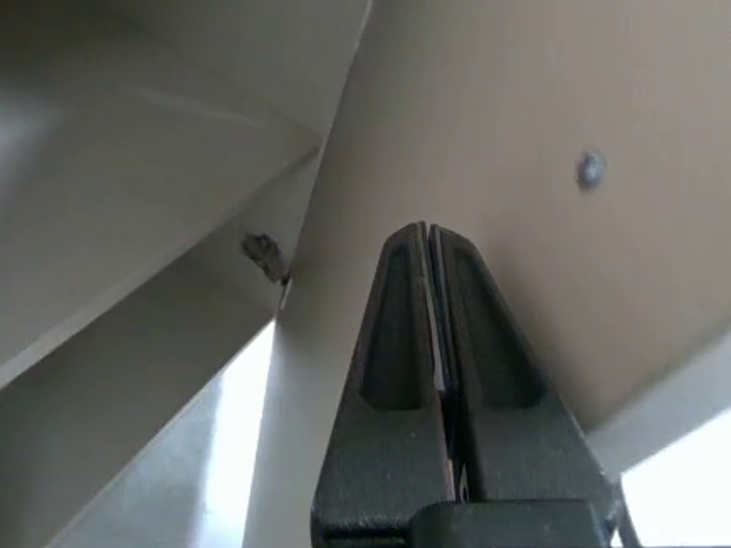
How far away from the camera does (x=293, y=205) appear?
565 mm

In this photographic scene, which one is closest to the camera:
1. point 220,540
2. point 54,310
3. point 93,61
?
point 54,310

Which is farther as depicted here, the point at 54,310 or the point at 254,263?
the point at 254,263

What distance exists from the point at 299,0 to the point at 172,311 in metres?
0.398

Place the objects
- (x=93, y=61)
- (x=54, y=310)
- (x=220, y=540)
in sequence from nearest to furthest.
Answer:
(x=54, y=310), (x=93, y=61), (x=220, y=540)

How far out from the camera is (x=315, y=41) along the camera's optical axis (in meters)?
0.452

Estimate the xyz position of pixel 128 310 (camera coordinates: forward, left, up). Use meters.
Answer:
(0.651, 0.278, -0.042)

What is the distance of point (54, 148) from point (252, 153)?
0.488 ft

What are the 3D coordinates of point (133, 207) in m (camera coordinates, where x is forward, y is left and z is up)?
(0.398, 0.167, 0.048)

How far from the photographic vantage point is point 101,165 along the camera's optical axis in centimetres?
41.4

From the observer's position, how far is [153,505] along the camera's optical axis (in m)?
0.665

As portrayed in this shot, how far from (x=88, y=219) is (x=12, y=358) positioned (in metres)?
0.112

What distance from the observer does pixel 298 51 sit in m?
0.465

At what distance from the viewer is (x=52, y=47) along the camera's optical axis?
476mm

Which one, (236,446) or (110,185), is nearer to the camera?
(110,185)

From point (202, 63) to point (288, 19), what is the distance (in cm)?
11.5

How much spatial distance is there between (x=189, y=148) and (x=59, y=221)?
12.2cm

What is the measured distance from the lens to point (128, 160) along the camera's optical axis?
1.392 ft

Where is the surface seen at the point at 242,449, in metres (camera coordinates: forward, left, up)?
(0.748, 0.166, -0.240)

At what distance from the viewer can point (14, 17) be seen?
486 millimetres

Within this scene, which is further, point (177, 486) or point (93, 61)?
point (177, 486)

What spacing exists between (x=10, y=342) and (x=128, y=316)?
13.57 inches

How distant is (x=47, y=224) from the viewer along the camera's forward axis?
14.48 inches
